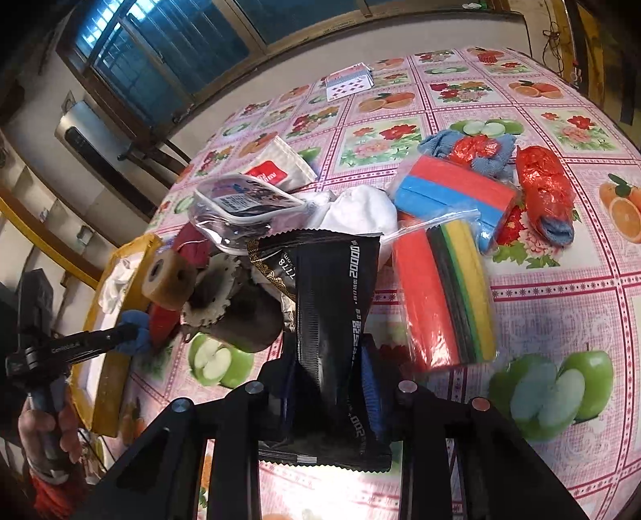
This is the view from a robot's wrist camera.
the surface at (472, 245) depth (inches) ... 4.7
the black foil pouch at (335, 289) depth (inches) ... 4.3
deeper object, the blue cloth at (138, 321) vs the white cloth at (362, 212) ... blue cloth
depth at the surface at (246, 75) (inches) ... 43.3
